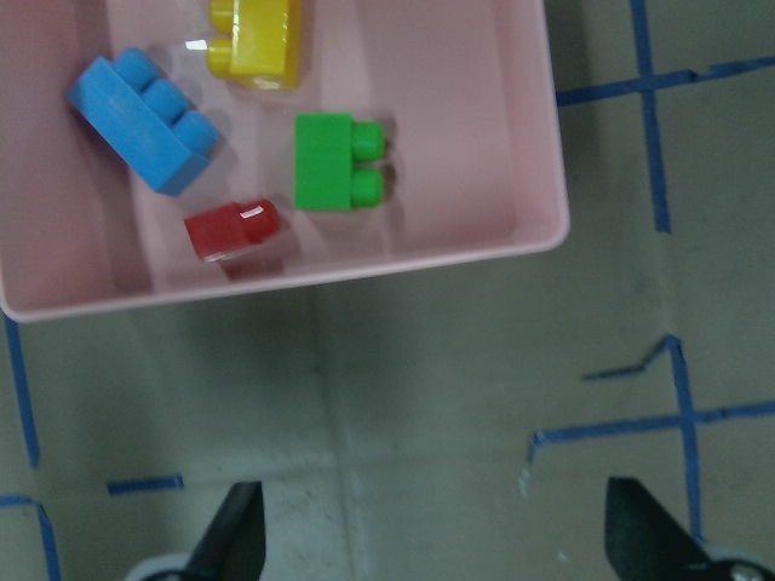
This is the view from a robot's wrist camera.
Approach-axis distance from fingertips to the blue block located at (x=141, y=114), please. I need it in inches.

9.1 in

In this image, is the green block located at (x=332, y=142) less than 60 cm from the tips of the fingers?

yes

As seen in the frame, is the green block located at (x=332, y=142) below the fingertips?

no

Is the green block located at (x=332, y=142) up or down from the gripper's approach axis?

up

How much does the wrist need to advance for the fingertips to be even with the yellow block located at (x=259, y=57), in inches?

9.0 in

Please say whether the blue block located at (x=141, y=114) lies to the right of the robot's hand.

no

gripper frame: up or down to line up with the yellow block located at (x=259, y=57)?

up

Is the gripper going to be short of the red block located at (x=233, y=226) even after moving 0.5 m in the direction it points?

no

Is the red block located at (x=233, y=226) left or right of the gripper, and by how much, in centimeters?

12.0 cm to the left

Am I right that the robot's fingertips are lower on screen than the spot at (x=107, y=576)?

no

